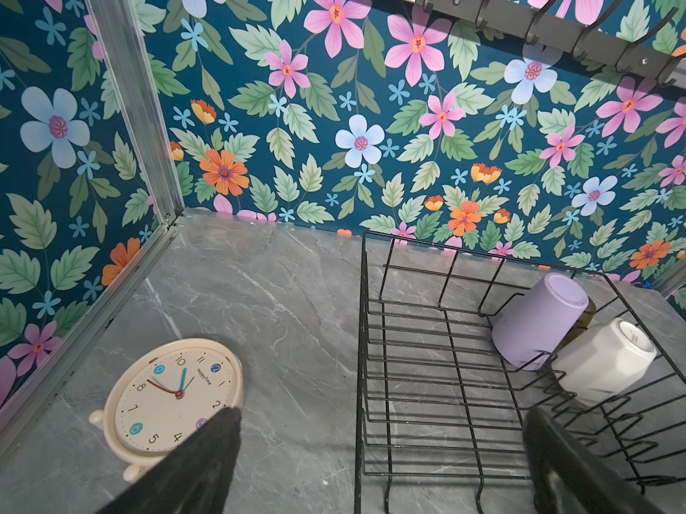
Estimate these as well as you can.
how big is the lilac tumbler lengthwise 14.5 centimetres
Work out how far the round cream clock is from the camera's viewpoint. 31.8 centimetres
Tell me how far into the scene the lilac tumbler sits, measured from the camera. 40.2 centimetres
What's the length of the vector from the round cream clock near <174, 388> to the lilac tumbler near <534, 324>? 45.4 centimetres
